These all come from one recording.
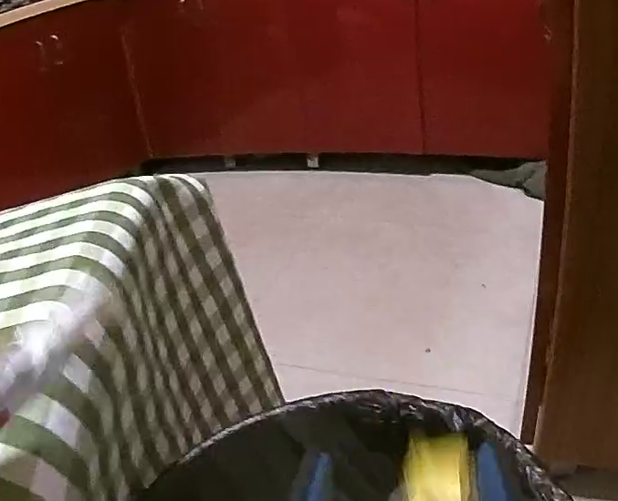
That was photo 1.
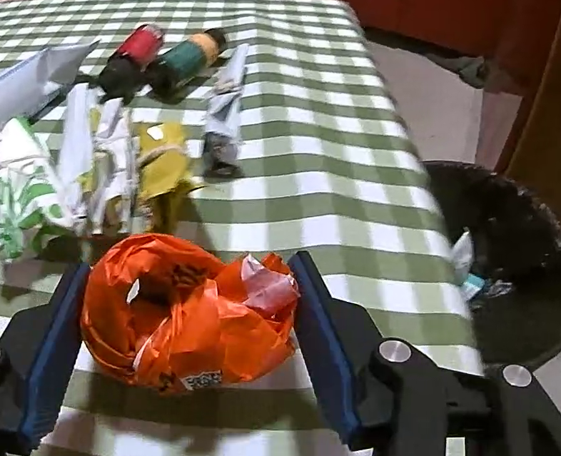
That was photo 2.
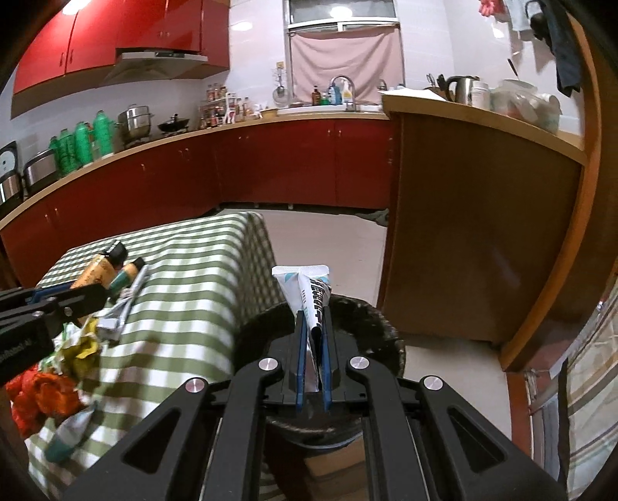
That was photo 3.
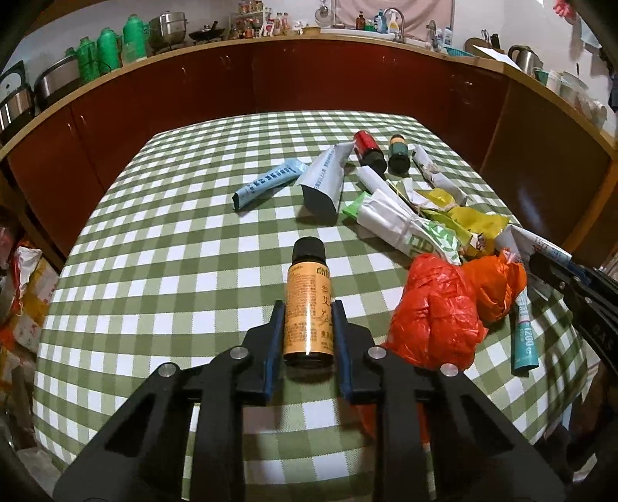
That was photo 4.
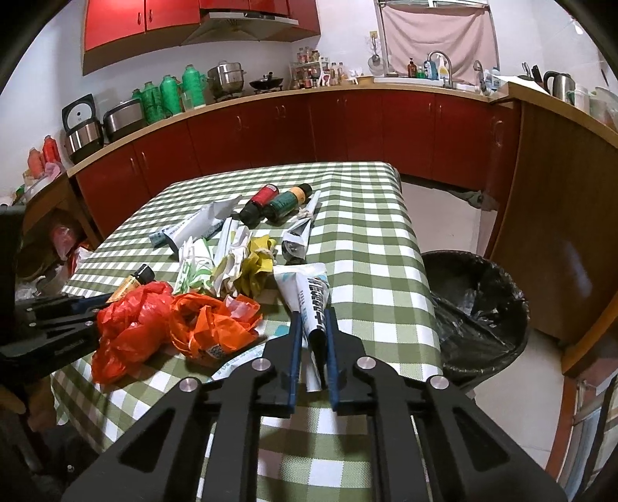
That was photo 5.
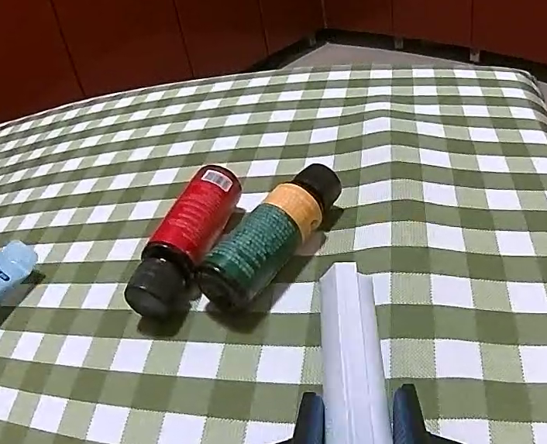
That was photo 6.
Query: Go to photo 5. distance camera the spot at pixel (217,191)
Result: Approx. 0.38 m.
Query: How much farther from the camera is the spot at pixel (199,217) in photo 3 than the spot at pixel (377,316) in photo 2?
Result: 1.67 m.
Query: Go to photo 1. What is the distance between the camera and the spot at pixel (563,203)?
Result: Approx. 0.51 m.
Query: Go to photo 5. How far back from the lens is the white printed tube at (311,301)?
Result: Approx. 0.12 m.
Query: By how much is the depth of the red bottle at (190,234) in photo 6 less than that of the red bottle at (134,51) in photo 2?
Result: 0.06 m.
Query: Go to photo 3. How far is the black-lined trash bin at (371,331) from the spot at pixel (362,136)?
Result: Approx. 1.46 m.
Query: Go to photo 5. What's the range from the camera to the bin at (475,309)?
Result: Approx. 0.33 m.
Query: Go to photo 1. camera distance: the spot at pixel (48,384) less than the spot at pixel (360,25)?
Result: Yes.
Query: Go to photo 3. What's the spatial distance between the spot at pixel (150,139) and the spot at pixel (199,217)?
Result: Approx. 0.82 m.
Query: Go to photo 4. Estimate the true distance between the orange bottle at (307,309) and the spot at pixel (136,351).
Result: Approx. 0.11 m.
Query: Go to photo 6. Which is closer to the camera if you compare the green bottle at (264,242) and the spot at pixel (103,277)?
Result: The green bottle at (264,242).
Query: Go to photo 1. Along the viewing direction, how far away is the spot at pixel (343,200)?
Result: Approx. 1.66 m.
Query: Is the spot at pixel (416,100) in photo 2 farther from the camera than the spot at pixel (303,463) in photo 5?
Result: Yes.
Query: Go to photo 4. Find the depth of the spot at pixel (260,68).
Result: Approx. 1.47 m.
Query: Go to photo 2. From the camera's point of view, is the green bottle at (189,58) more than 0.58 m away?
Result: No.
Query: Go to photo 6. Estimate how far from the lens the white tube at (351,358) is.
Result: Approx. 0.12 m.
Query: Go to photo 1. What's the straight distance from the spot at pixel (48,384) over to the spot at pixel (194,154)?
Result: Approx. 1.90 m.
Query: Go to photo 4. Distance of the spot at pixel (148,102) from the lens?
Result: Approx. 0.82 m.
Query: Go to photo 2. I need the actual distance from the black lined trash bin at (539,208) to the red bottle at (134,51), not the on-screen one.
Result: Approx. 0.38 m.
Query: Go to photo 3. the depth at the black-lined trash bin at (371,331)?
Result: Approx. 0.33 m.
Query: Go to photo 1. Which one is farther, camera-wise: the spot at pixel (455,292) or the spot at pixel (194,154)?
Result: The spot at pixel (194,154).
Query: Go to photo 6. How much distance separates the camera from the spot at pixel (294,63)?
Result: Approx. 1.86 m.
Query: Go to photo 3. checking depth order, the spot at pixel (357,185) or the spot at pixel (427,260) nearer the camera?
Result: The spot at pixel (427,260).
